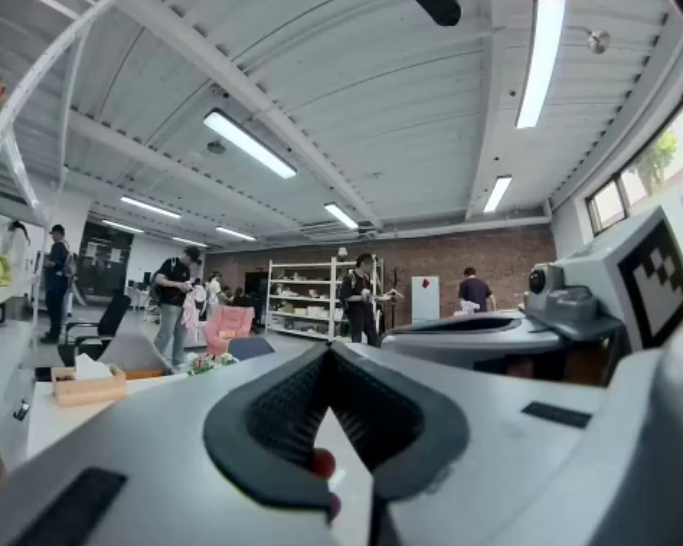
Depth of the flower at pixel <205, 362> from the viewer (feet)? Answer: 1.9 ft
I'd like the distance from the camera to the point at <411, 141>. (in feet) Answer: 7.5 ft
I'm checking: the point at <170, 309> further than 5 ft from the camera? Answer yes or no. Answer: yes
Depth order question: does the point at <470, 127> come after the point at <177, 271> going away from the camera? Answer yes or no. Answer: no
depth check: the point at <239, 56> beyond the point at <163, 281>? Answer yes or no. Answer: no
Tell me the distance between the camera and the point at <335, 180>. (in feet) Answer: 9.5 ft
